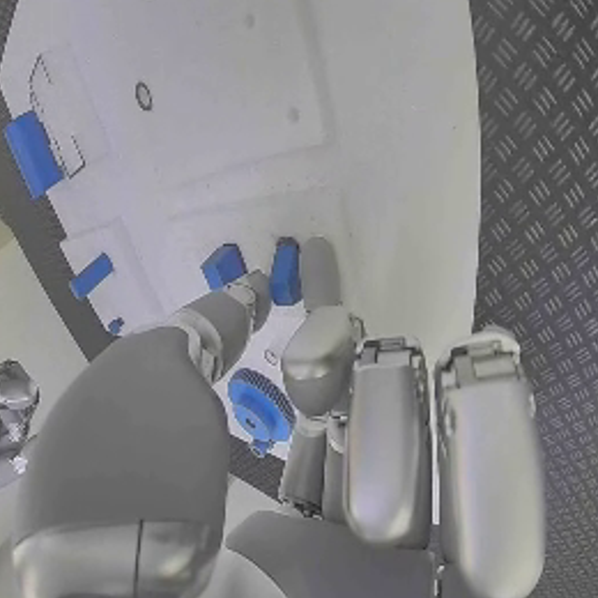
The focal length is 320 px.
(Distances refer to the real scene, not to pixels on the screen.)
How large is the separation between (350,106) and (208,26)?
0.06 meters

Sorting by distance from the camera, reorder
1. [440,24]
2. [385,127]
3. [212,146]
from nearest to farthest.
[440,24]
[385,127]
[212,146]

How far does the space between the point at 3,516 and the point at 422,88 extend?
4.516 feet

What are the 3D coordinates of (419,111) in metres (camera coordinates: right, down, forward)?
(0.039, -0.049, 0.092)

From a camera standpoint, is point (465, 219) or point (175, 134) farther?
point (175, 134)

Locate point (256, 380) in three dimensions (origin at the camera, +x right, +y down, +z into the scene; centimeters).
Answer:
(-3.0, 4.6, 21.7)

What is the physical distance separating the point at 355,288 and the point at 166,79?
0.12m

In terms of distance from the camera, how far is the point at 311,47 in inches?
3.75

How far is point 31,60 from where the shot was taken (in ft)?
0.58

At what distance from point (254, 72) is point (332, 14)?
1.34 inches

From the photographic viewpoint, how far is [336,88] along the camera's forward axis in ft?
0.33

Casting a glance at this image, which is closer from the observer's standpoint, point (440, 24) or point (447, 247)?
point (440, 24)

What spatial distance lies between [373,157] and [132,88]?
0.422 feet

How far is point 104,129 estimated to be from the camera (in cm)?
17.3

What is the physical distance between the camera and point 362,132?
104 millimetres

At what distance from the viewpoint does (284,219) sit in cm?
13.6

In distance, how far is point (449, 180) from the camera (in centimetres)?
9.9

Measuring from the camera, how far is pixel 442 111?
0.291 ft

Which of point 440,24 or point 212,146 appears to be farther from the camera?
point 212,146

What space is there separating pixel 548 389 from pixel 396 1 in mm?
145

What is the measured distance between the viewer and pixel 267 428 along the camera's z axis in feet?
0.72

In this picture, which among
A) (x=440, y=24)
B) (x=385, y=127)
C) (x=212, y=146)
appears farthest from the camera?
(x=212, y=146)

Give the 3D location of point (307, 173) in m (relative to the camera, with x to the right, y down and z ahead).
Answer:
(0.004, -0.040, 0.121)
